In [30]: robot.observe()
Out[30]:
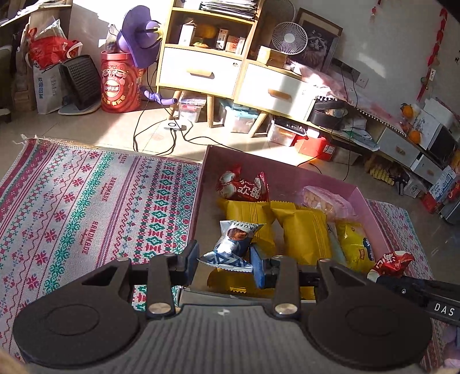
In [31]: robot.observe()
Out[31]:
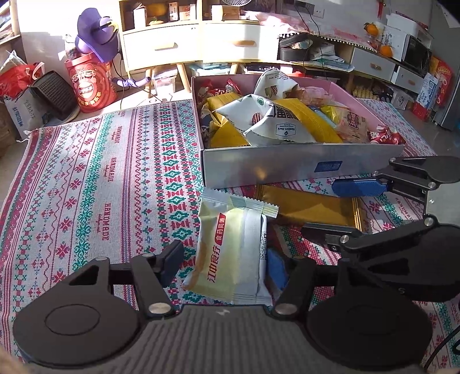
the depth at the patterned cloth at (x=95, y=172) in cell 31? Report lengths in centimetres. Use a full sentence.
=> Along the camera's viewing axis, the patterned cloth at (x=95, y=172) in cell 31 is 20.4 centimeters out.
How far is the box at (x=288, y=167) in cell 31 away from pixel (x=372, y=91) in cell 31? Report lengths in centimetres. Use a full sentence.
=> distance from the box at (x=288, y=167) in cell 31 to pixel (x=372, y=91) in cell 31 is roughly 168.8 centimeters
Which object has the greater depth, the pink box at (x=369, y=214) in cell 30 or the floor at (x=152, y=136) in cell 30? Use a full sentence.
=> When the pink box at (x=369, y=214) in cell 30 and the floor at (x=152, y=136) in cell 30 are compared by camera distance, the farther is the floor.
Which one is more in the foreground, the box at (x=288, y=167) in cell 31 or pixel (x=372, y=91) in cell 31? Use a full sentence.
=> Between the box at (x=288, y=167) in cell 31 and pixel (x=372, y=91) in cell 31, the lens is nearest to the box at (x=288, y=167) in cell 31.
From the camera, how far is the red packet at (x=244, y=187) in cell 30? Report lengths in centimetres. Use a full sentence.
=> From the lens, the red packet at (x=244, y=187) in cell 30 is about 24.2 centimeters away.
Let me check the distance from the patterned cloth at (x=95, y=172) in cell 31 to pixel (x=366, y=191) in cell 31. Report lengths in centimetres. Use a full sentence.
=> In the real scene, the patterned cloth at (x=95, y=172) in cell 31 and pixel (x=366, y=191) in cell 31 are separated by 27.1 centimeters, point to point.
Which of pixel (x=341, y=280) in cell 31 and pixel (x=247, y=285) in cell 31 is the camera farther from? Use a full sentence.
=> Comparing how far pixel (x=341, y=280) in cell 31 and pixel (x=247, y=285) in cell 31 are from the camera, the farther is pixel (x=247, y=285) in cell 31.
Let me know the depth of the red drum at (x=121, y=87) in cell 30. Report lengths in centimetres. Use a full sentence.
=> Looking through the camera, the red drum at (x=121, y=87) in cell 30 is about 89.8 centimeters away.
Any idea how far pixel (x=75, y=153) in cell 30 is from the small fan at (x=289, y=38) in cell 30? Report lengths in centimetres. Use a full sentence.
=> The actual distance between pixel (x=75, y=153) in cell 30 and the small fan at (x=289, y=38) in cell 30 is close to 104.6 centimeters.
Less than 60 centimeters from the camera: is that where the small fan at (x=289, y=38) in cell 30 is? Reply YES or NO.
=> NO
